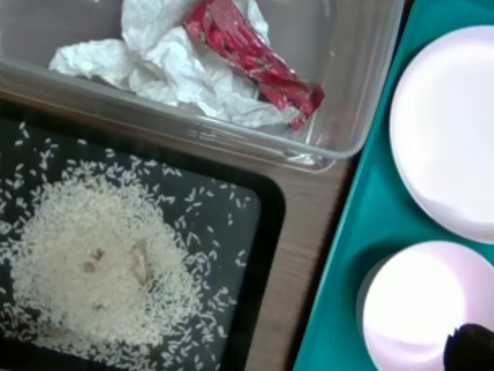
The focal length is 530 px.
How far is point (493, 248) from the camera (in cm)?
45.6
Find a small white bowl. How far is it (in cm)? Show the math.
Location: (434, 289)
Endpoints: (376, 364), (488, 263)
Size in pixels = √((488 − 376)² + (364 − 263)²) = 151 px
Real size ≈ 12.7 cm
Depth = focal length × real size / size in pixels = 530 × 12.7 / 151 = 44.6 cm
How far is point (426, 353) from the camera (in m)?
0.438
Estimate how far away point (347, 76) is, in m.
0.419
